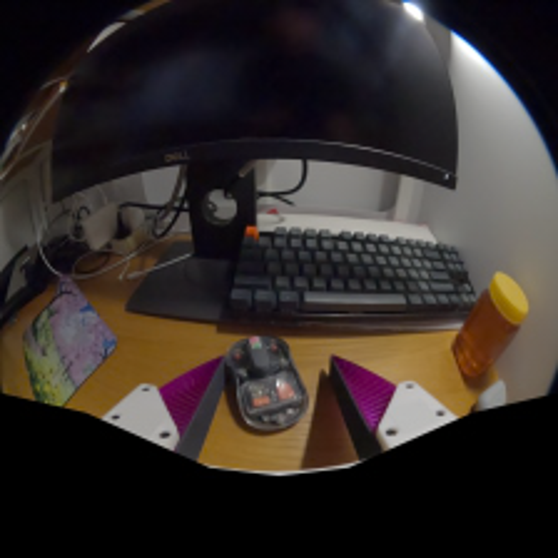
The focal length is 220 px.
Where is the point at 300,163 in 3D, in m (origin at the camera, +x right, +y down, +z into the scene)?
(0.044, -0.241, 0.411)

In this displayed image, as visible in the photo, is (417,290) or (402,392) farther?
(417,290)

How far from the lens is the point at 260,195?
0.392 meters

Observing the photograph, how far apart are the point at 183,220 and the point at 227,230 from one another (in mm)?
197

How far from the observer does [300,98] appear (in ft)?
0.441

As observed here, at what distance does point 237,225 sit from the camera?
30.4 centimetres

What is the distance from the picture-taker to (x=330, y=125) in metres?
0.147

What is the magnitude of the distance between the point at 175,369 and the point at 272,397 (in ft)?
0.382

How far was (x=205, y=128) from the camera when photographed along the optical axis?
15.0 centimetres

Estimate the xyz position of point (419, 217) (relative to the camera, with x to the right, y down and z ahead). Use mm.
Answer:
(328, -141, 419)

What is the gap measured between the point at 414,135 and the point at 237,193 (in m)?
0.231

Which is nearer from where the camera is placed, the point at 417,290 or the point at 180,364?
the point at 180,364

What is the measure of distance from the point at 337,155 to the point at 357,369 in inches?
6.66

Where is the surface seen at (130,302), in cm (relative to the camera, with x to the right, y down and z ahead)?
(-21.2, 3.5, 25.7)

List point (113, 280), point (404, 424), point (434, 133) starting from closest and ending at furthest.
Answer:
1. point (404, 424)
2. point (434, 133)
3. point (113, 280)

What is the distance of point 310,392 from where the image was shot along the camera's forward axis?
0.601 feet

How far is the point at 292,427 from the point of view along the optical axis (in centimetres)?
15.5

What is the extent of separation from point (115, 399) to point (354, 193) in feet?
1.841

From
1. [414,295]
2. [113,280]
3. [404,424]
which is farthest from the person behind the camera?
[113,280]

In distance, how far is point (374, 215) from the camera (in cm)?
41.3

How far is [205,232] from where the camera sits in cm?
31.3

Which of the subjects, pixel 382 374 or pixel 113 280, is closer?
pixel 382 374

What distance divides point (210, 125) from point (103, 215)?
0.371 metres
